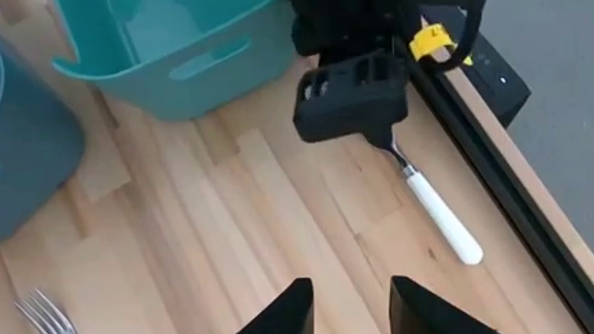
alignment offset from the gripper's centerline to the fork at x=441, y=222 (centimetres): right 9.0; down 7.2
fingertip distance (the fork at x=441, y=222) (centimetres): 25.9
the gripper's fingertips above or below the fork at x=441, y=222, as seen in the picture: below
